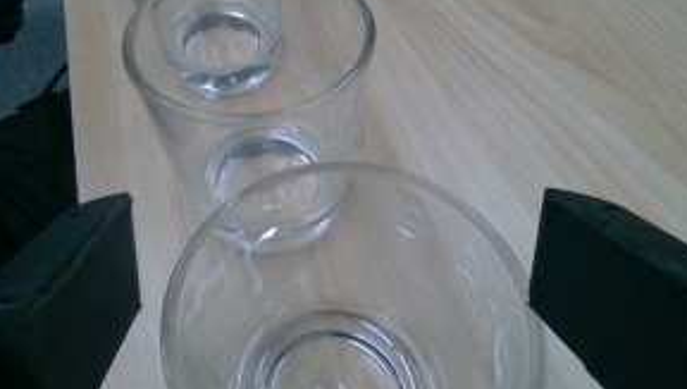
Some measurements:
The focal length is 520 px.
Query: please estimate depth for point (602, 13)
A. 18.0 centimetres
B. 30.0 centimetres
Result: B
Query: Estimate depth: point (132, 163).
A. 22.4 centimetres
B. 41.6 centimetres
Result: A
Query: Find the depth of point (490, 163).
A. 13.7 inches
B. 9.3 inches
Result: B
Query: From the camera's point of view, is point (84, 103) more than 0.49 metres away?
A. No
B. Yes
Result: A
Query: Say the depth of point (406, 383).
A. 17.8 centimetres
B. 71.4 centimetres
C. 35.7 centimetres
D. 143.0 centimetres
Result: A
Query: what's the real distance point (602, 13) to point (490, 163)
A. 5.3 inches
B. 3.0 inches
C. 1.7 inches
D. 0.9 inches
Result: A
